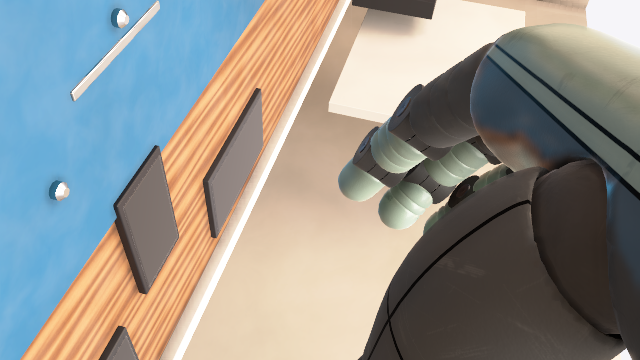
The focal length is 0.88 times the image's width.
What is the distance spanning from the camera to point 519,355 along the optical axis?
90 mm

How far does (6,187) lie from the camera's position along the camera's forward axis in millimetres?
395

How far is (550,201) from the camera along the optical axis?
0.089 meters

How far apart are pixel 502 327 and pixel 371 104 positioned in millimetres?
1285

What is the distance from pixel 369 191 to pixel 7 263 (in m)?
0.313

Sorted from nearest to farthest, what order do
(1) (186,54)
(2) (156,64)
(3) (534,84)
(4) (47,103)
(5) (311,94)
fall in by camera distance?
(3) (534,84)
(4) (47,103)
(2) (156,64)
(1) (186,54)
(5) (311,94)

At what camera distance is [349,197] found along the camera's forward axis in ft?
0.783

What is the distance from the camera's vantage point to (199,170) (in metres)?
0.766

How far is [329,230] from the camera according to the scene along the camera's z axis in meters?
1.525

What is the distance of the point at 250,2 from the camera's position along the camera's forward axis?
2.608 ft

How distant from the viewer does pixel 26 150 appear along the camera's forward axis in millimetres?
406

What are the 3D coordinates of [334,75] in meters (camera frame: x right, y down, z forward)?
(0.051, -0.369, 2.002)

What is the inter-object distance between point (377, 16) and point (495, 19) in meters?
0.346

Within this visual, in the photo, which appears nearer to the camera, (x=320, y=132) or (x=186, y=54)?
(x=186, y=54)

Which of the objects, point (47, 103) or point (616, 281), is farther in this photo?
point (47, 103)

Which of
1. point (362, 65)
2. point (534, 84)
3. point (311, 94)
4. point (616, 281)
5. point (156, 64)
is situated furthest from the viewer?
point (311, 94)

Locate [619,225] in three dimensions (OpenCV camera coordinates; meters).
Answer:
(0.041, 0.006, 0.077)

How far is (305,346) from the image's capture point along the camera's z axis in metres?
1.292

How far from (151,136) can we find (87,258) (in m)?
0.142

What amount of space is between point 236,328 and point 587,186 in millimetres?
1298

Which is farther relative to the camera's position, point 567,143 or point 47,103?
point 47,103

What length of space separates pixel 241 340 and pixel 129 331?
663mm

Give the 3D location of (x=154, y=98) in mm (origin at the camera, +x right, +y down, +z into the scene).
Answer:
(-169, -83, 579)
